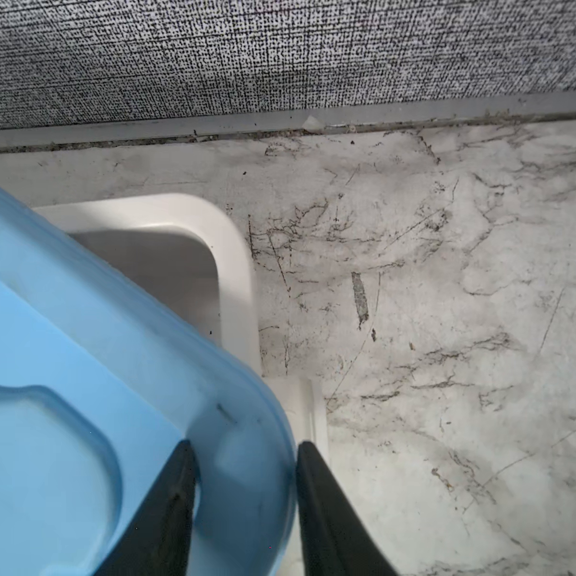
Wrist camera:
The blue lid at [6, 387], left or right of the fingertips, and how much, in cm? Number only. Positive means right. -8.1
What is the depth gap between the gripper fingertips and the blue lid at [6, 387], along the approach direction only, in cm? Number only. 2.2
